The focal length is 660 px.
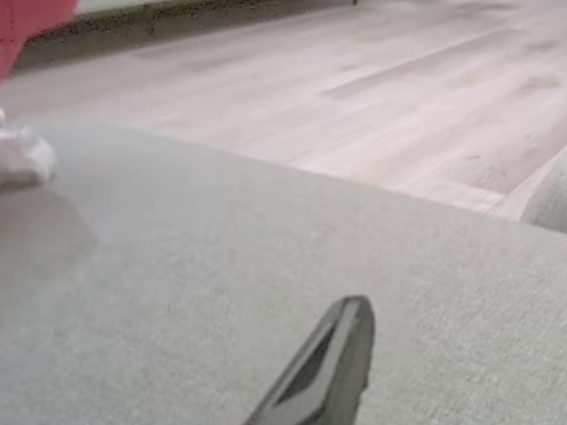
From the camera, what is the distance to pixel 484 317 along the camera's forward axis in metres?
0.266

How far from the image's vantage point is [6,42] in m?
0.384

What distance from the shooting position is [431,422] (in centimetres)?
21.5

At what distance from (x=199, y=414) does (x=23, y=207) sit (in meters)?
0.216

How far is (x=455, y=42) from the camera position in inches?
94.80

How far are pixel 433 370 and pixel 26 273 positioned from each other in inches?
7.68

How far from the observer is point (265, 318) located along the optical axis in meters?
0.283

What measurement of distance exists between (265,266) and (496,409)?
141 millimetres

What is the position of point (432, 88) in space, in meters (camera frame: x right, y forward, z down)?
(0.415, 1.885, -0.357)

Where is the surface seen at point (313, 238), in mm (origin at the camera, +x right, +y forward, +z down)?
(15, 349, 13)

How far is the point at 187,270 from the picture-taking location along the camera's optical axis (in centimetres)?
32.7

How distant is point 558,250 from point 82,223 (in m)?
0.247

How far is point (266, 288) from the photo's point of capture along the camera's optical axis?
0.305m

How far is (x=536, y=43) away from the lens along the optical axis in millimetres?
2344

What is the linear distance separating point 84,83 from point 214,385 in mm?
1935

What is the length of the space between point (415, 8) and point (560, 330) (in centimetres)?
295.1

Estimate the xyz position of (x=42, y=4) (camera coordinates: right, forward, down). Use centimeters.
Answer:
(-11.1, 37.5, -10.0)

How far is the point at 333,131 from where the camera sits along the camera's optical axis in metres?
1.617
